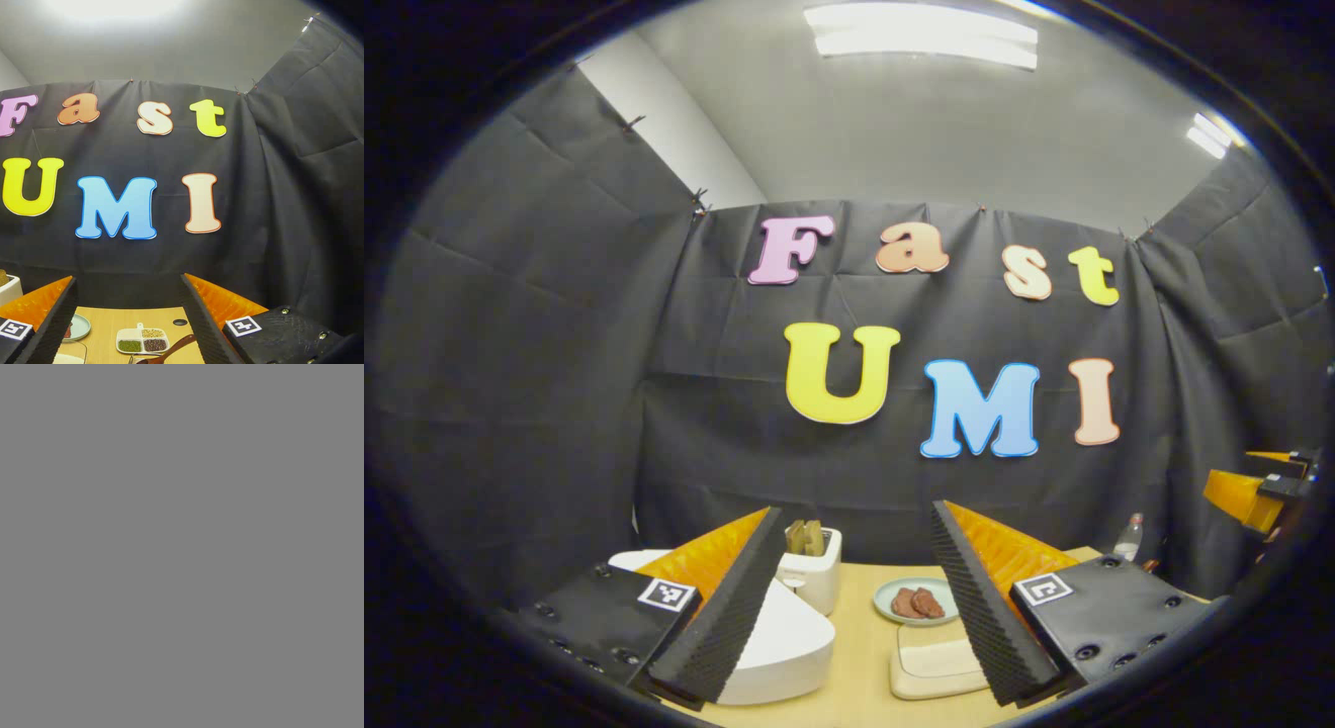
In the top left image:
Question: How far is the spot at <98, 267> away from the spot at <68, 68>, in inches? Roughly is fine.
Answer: About 102 inches apart.

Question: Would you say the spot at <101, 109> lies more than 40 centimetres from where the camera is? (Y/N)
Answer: Y

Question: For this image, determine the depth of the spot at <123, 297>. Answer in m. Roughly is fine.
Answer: Close to 0.70 metres.

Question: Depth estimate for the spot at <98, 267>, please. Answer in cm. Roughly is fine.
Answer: 71 centimetres or so.

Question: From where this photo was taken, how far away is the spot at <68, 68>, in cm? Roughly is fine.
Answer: Looks like 186 centimetres.

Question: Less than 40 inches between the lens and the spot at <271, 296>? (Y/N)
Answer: Y

